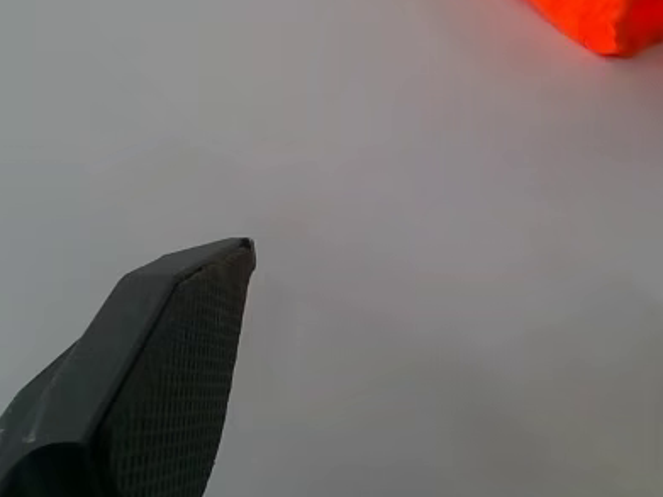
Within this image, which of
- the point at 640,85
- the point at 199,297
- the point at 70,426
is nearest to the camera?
the point at 70,426

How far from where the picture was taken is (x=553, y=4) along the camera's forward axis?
7.67 inches

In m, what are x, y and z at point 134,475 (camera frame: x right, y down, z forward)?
(-0.018, 0.022, 0.067)

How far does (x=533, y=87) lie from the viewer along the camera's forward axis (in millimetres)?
178

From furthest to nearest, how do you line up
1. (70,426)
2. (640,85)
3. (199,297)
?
(640,85) > (199,297) > (70,426)

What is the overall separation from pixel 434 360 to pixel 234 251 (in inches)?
1.64

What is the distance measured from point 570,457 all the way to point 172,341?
6.6cm

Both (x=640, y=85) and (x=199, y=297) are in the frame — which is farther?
(x=640, y=85)

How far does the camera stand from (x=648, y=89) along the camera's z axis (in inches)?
6.85

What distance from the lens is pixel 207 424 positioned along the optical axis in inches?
3.28

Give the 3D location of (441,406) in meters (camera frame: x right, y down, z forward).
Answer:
(0.018, 0.026, 0.110)

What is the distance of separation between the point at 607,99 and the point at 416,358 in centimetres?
10.2

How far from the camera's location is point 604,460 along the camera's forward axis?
10.1 cm

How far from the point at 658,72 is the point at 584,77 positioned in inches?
0.87

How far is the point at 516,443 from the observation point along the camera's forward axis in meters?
0.106

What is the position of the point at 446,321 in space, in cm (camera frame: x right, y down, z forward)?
(2.1, 1.3, 12.2)

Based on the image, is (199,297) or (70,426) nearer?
(70,426)

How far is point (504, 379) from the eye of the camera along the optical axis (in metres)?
0.113

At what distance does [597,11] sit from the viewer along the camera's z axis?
17.8cm

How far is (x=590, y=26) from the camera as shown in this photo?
183mm
